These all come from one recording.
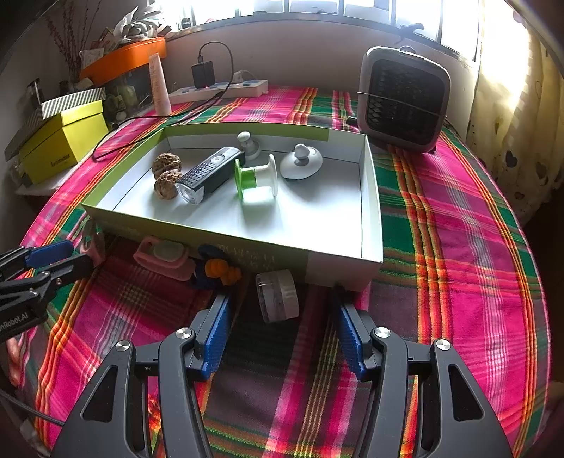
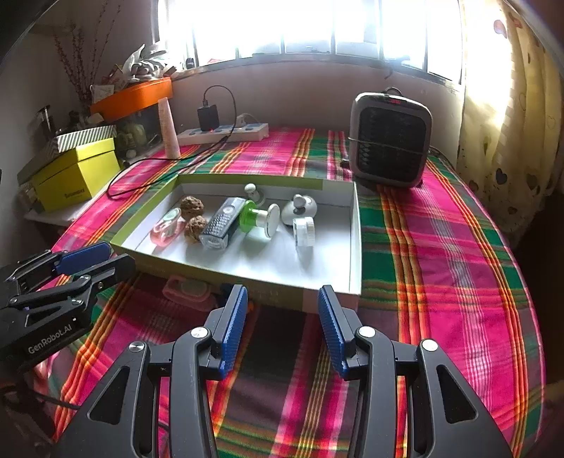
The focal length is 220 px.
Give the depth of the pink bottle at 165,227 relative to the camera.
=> ~21.2 cm
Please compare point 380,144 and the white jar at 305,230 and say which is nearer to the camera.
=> The white jar at 305,230
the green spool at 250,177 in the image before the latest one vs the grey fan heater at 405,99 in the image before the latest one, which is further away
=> The grey fan heater
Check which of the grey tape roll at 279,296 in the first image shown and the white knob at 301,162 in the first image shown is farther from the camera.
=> The white knob
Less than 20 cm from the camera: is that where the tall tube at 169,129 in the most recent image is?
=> No
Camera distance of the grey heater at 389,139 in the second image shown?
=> ~24.3 cm
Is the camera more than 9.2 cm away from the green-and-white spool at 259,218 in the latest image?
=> Yes
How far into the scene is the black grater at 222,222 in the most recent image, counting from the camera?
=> ~20.8 cm
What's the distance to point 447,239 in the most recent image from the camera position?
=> ~20.6 cm
